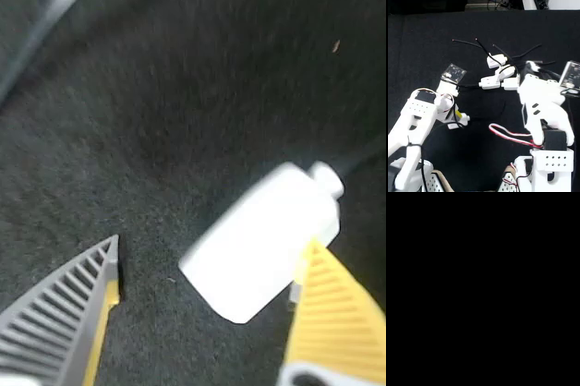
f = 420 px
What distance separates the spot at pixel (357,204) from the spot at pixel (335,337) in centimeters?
about 7.6 cm

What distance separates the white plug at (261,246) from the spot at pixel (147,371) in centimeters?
about 7.9 cm

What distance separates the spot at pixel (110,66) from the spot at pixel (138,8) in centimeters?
about 2.0 cm

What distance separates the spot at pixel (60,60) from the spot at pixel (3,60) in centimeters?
about 1.9 cm

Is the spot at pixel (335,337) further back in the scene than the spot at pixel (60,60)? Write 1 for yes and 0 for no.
0

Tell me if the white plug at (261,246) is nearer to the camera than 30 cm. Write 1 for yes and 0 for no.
1

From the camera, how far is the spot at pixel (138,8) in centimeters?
about 13.6 cm

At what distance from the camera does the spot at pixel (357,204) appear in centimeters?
about 15.5 cm

